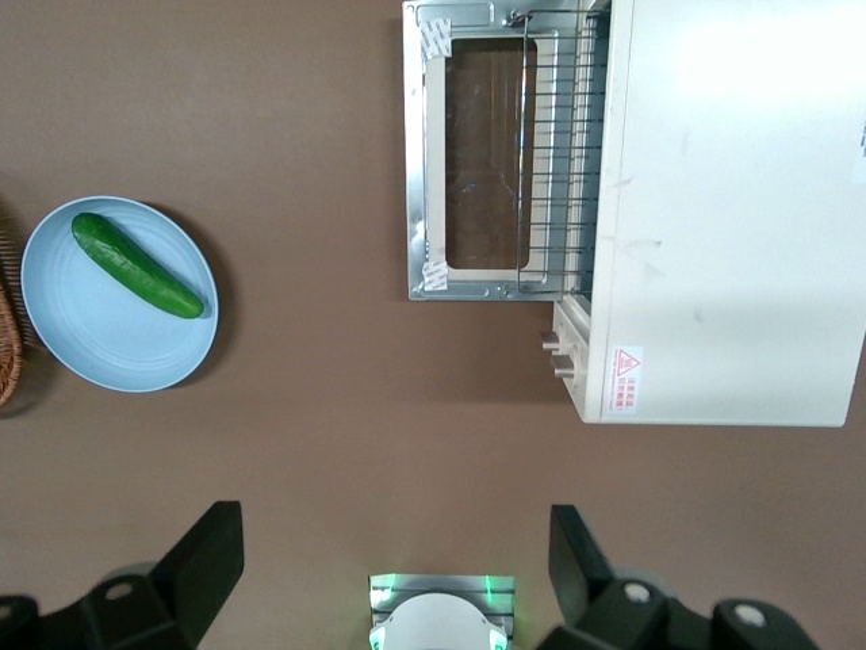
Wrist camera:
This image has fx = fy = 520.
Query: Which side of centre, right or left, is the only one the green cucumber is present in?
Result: Left
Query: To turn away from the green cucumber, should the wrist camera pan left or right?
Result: Right
